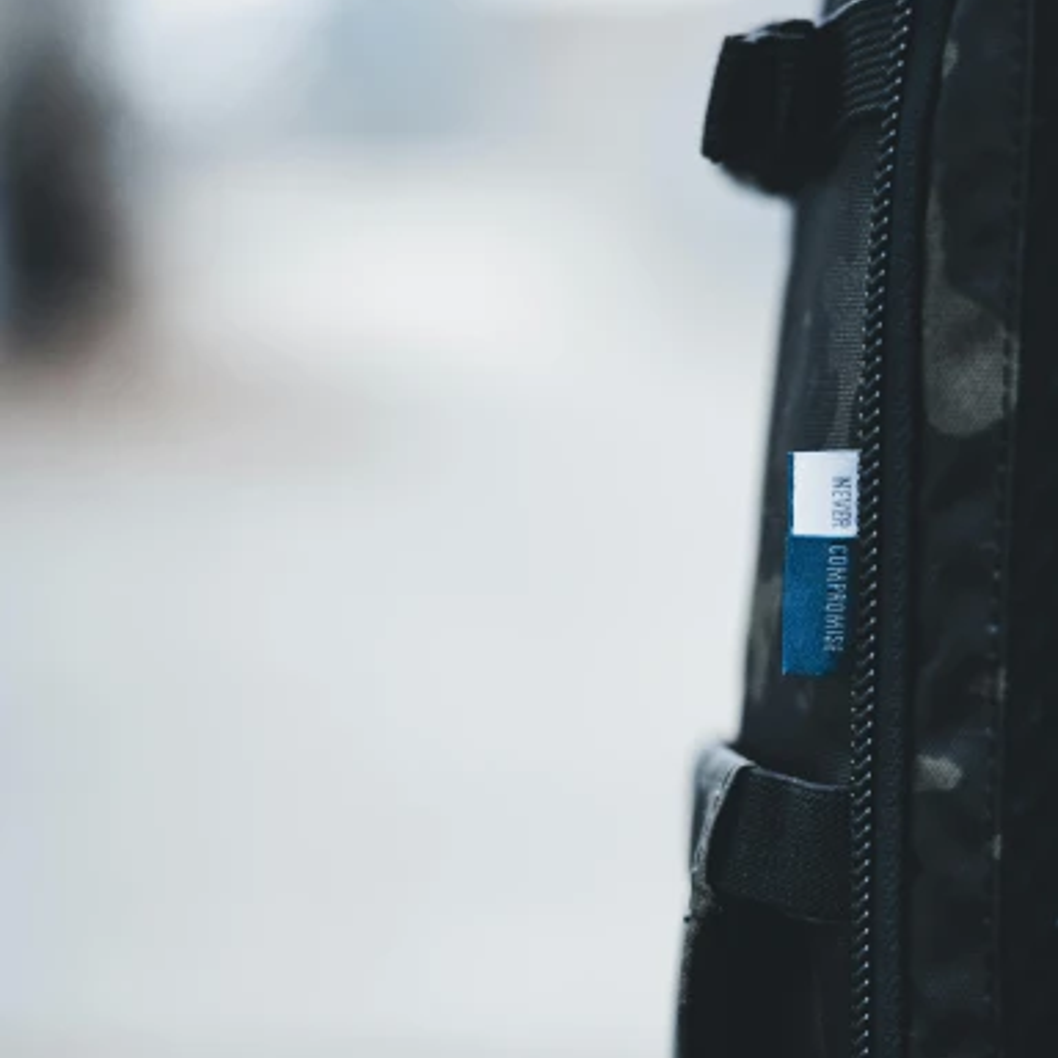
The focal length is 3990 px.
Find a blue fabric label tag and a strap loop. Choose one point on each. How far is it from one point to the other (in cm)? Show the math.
Blue fabric label tag: pixel (819, 560), depth ≈ 83.0 cm
Strap loop: pixel (797, 92), depth ≈ 85.3 cm
Difference across the image ≈ 10.1 cm
Depth difference = 85.3 - 83.0 = 2.3 cm
Distance = √(difference across the image² + depth difference²) = √(10.1² + 2.3²) = 10.4 cm
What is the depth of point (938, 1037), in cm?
76.1
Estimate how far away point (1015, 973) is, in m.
0.748
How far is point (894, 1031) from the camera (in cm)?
77.0
